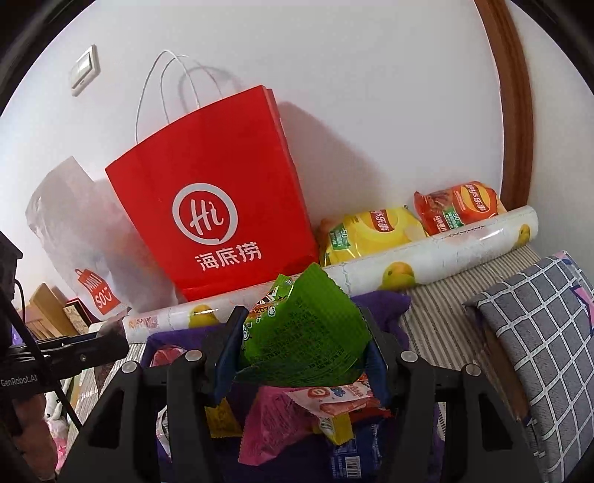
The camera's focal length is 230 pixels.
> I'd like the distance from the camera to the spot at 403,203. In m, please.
0.385
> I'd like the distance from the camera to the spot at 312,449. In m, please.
0.151
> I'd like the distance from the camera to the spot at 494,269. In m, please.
0.250
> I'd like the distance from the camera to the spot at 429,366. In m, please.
0.067
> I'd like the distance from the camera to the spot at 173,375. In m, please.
0.062
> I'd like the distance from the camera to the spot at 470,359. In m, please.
0.177
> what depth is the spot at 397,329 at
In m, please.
0.206
